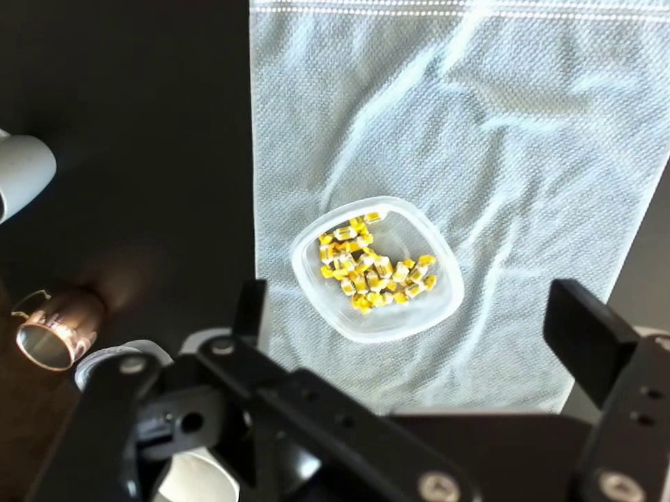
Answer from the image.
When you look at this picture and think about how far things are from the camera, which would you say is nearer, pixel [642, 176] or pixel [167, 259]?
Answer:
pixel [642, 176]
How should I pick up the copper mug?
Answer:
Grip it gently around its body, since it is lying on its side and could roll.
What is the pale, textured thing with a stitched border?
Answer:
It is a light bluish-white cloth, like a towel.
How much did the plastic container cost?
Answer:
I can't tell its price from the photo.
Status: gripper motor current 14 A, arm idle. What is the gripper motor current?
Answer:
The gripper motor current is 14 A.
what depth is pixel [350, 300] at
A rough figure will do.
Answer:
~64 centimetres
